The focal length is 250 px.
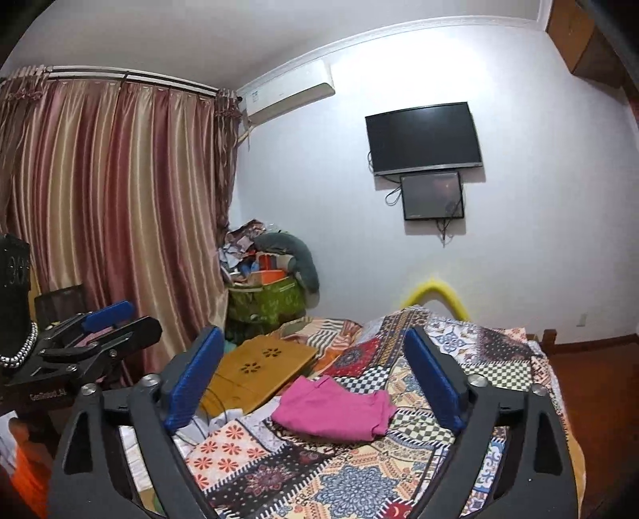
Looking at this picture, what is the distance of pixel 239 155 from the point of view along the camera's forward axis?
2.221 meters

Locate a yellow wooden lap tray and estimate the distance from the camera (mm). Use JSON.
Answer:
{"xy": [260, 367], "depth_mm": 869}

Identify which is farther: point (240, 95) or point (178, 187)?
point (240, 95)

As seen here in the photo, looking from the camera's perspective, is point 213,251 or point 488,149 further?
point 213,251

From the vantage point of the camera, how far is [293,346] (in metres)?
1.036

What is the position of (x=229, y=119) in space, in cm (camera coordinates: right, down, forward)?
(-80.4, -140.6, 200.7)

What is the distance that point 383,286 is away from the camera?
170.9cm

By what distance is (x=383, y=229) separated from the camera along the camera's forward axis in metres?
1.633

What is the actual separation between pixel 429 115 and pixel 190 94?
2040 mm

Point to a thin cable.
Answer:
(225, 404)

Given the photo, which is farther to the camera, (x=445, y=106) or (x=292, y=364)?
(x=445, y=106)

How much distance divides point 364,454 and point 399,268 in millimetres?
1405

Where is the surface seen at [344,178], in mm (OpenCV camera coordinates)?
(234, -626, 1707)

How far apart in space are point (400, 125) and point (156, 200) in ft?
5.794

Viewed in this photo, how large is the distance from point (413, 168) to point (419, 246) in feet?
1.680

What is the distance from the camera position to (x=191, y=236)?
5.645 feet

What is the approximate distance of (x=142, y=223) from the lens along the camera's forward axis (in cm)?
138.0

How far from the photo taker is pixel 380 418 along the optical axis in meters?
0.420

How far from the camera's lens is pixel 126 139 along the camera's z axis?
119.8 cm
